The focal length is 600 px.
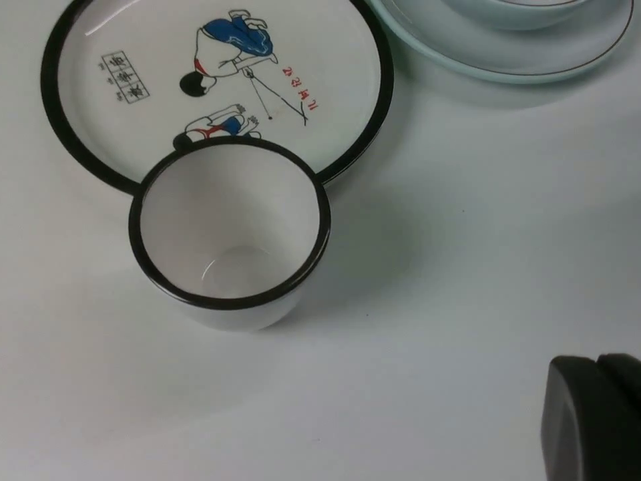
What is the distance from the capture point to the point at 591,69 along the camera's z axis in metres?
0.382

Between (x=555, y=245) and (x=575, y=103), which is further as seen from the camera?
(x=575, y=103)

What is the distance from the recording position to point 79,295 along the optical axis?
0.299 meters

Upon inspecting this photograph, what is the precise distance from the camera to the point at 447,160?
0.345 meters

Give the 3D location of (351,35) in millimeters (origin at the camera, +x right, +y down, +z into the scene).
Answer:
(19, -122, 361)

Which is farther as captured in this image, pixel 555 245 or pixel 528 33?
pixel 528 33

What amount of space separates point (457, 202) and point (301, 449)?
155 millimetres

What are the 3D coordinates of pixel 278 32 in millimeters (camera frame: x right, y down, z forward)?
(-25, -127, 373)

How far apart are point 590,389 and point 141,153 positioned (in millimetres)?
280

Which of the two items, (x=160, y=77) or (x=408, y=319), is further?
(x=160, y=77)

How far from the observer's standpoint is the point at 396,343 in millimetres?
295

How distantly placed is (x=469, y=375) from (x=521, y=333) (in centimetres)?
3.7

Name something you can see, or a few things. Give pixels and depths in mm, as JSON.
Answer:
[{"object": "black-rimmed cup", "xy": [230, 228], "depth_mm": 292}]

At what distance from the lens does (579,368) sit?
10.3 centimetres

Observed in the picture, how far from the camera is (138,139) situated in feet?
1.093

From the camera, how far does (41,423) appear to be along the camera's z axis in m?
0.273

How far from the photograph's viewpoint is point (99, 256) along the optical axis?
30.9cm

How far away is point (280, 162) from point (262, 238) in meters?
0.058
